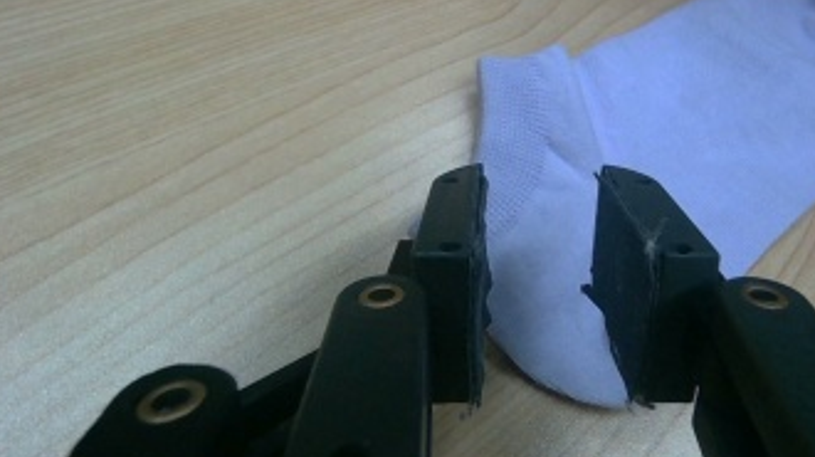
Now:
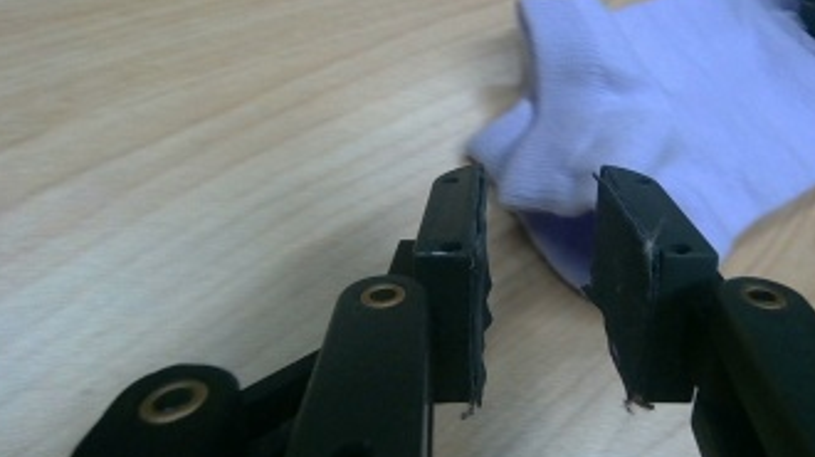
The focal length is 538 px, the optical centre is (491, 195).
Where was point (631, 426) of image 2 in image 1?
out of view
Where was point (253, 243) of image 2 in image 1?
[165, 335]
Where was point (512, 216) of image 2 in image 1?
hidden
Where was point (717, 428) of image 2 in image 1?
on the gripper
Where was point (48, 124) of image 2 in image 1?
out of view
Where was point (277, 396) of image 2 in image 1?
on the gripper
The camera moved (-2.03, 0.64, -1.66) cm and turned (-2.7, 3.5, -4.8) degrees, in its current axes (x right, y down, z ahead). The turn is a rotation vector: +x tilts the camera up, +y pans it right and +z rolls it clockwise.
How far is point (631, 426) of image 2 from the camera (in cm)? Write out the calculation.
Match in image 1: out of view, so can't triangulate
Depth by eye ≈ 12.6 cm
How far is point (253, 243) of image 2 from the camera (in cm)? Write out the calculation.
Match in image 1: (165, 335)
Lens distortion: small
Without the rotation = (165, 335) rotated by (2.7, -3.5, 4.8) degrees = (112, 284)
Parallax in x = 112 − 253 = -141 px
Pixels from centre = 112 − 491 = -379 px
Depth = (focal length × move right − pixels from centre × move ahead) ÷ parallax = (538 × (-2.03) − (-379) × (-1.66)) ÷ (-141) = (-1092.14 − 629.14) ÷ (-141) = -1721.28 ÷ (-141) = 12.2 cm
